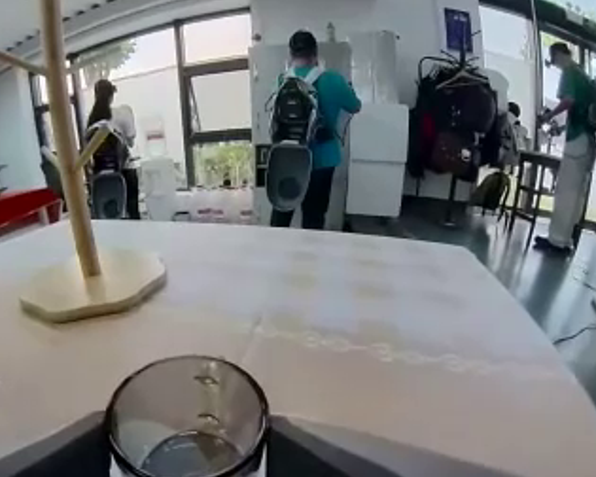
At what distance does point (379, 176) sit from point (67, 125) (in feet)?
9.146

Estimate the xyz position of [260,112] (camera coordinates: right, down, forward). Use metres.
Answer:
(-0.311, -1.221, 2.737)

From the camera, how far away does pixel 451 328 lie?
0.215 m

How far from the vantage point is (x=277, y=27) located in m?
2.818

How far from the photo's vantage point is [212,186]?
3.567m

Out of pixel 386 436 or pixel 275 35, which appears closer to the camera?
pixel 386 436

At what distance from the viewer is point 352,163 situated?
2.755 m

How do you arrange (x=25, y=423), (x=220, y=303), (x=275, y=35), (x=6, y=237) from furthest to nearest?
(x=275, y=35) > (x=6, y=237) > (x=220, y=303) > (x=25, y=423)

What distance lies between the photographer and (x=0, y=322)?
147 mm

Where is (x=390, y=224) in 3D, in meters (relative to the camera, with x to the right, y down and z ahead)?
(0.875, -0.140, 2.845)

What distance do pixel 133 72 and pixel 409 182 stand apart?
3537 mm

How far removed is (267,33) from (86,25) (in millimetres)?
2237

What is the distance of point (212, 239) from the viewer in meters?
0.390

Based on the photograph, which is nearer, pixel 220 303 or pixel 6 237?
pixel 220 303

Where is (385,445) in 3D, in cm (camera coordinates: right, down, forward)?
(4.6, 9.0, 11.5)

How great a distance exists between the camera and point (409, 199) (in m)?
3.183

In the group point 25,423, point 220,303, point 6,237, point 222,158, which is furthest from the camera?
point 222,158

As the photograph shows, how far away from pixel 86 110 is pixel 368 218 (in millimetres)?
3935

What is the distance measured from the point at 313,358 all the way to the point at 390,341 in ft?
0.193

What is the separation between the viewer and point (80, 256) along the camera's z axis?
0.733 ft

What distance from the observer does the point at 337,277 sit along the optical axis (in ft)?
0.946

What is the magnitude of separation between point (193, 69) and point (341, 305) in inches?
150.56

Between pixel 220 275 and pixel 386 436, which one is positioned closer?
pixel 386 436
